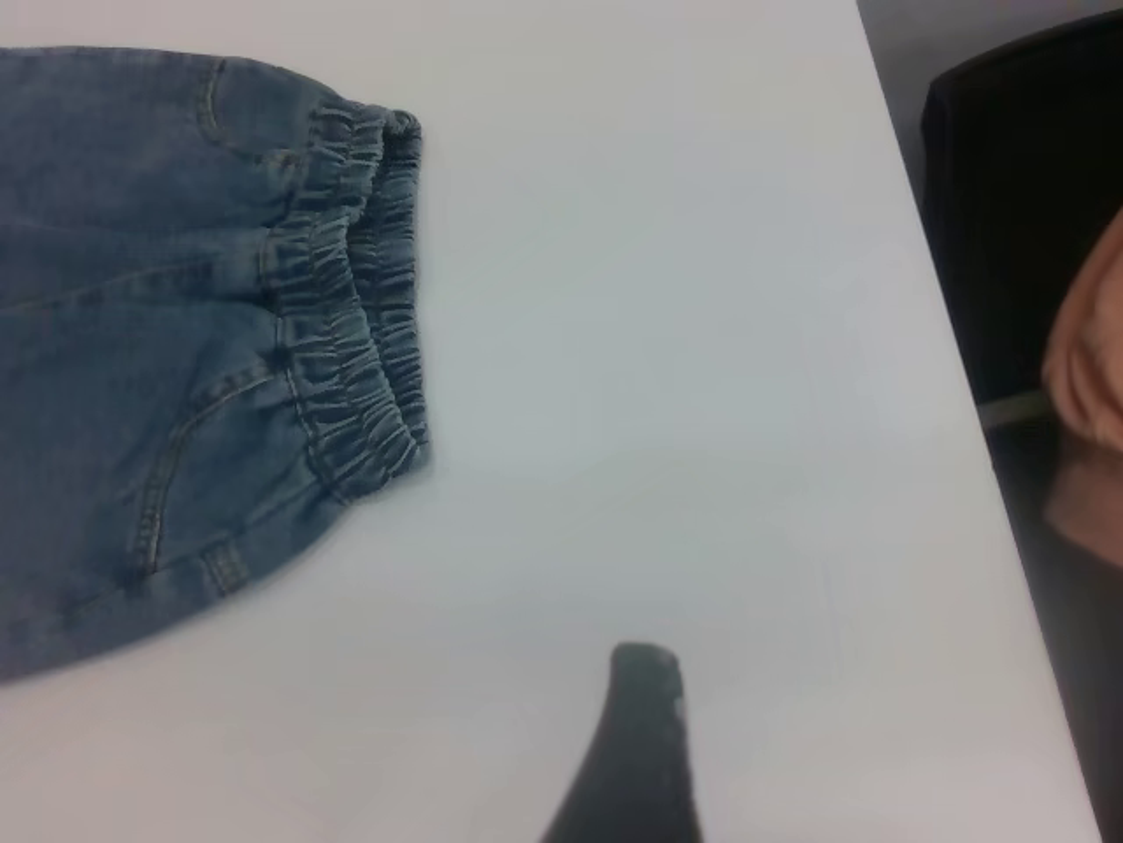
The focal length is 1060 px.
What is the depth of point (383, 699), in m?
0.409
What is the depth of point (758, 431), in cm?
46.7
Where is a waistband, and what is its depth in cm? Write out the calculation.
Position in the image: (358, 317)
Opposite edges: (271, 301), (413, 297)
Size in the image = sqrt((413 - 271)**2 + (301 - 297)**2) = 142 px
Physical size ~ 6.7 cm
Distance = focal length * physical size / size in the image = 1060 * 6.7 / 142 = 50.0 cm
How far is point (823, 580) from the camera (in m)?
0.428
